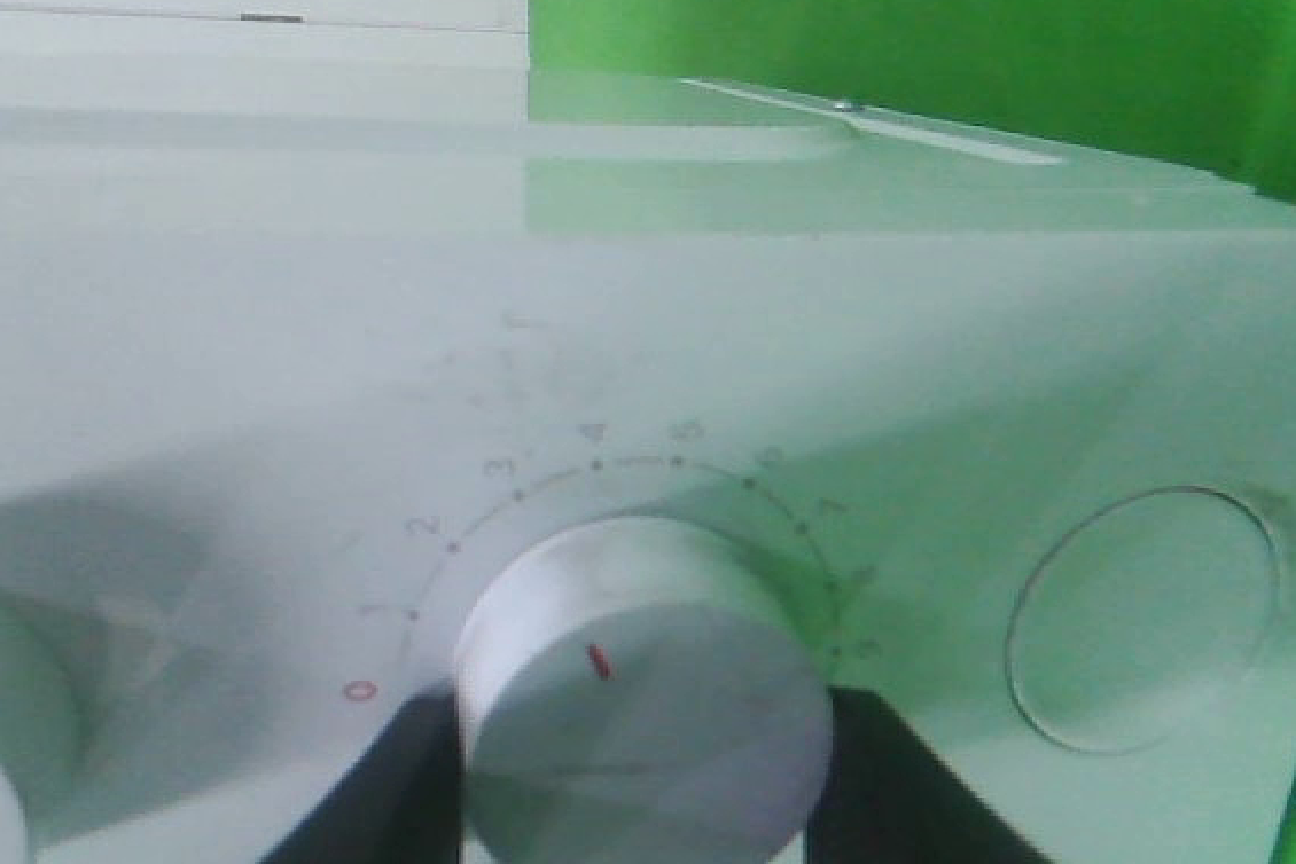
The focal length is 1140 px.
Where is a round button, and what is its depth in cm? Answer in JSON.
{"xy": [1145, 619], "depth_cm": 13.6}
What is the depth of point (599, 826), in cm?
11.1
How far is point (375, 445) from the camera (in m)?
0.11
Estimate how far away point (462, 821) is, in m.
0.12
